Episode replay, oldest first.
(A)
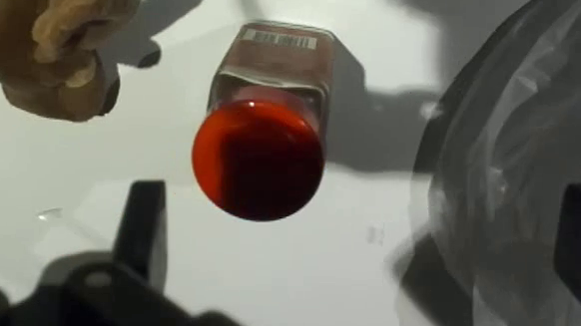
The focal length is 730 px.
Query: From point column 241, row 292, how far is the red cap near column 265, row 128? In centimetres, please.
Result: 17.8 centimeters
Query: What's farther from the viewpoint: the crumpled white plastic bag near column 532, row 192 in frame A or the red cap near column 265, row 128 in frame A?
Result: the crumpled white plastic bag
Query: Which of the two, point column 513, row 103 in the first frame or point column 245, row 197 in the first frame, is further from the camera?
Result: point column 513, row 103 in the first frame
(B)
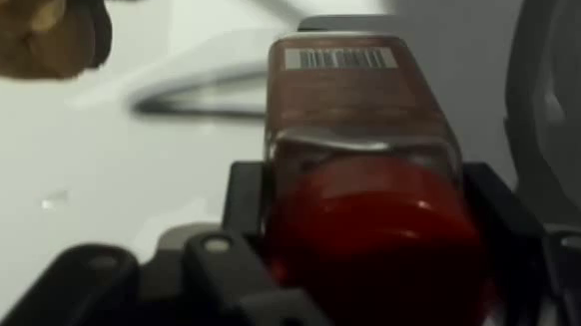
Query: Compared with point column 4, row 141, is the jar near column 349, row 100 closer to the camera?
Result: yes
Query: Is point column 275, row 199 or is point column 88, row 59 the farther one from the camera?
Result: point column 88, row 59
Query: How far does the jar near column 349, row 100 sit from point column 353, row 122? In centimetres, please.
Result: 1.1 centimeters
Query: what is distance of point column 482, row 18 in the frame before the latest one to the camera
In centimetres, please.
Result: 32.0 centimeters
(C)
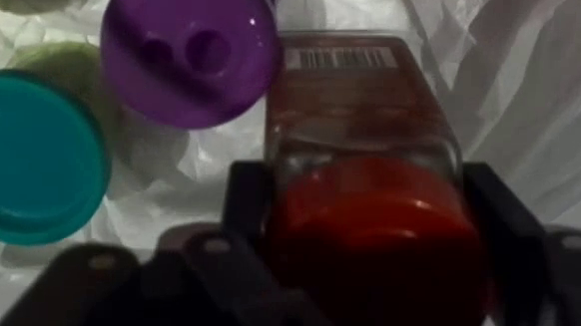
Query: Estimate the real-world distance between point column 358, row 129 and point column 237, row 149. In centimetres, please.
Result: 8.7 centimeters
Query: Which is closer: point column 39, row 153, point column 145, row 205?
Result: point column 39, row 153
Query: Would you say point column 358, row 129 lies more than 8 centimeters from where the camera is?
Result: yes
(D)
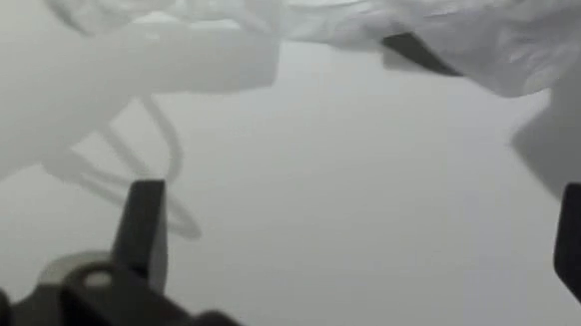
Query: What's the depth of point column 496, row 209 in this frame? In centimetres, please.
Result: 43.5 centimeters
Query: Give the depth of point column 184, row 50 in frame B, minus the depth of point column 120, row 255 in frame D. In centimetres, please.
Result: 14.7 centimeters
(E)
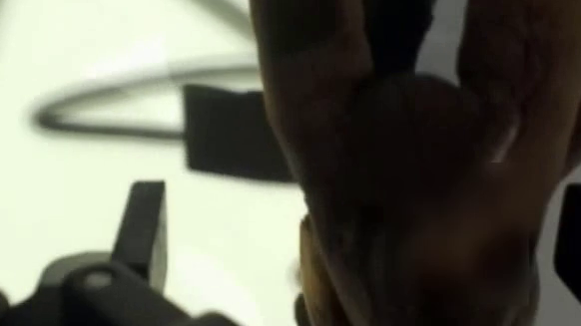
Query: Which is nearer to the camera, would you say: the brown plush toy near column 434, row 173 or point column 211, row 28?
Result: the brown plush toy near column 434, row 173
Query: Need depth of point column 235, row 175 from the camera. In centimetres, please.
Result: 23.4 centimeters
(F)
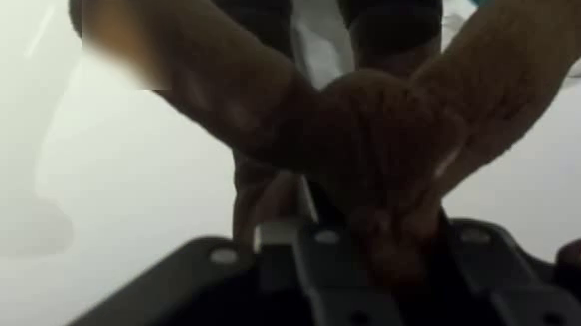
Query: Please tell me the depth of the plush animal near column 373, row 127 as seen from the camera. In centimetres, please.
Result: 13.3 centimeters
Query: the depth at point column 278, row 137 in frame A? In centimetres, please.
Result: 23.6 centimeters
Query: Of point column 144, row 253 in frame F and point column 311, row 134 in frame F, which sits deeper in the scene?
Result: point column 144, row 253 in frame F
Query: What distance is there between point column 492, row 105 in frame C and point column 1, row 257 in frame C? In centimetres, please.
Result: 16.9 centimeters
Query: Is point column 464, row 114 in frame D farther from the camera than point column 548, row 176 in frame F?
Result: no
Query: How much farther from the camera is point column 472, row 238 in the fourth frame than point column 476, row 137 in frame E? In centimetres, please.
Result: 30.2 centimeters
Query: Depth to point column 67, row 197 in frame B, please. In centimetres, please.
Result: 31.3 centimeters
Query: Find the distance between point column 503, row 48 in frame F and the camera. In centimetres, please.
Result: 14.0 centimeters
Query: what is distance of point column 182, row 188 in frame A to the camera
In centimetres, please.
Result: 37.1 centimeters
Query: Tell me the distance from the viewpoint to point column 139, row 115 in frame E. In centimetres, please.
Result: 22.7 centimeters
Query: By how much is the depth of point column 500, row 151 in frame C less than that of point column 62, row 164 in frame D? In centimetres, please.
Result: 20.8 centimeters
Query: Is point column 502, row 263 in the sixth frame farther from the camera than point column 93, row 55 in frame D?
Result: no
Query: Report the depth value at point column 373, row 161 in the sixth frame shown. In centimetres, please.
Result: 13.4 centimeters
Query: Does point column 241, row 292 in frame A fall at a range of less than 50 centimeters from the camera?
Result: yes
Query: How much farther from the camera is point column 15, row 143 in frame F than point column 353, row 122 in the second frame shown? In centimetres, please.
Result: 29.7 centimeters
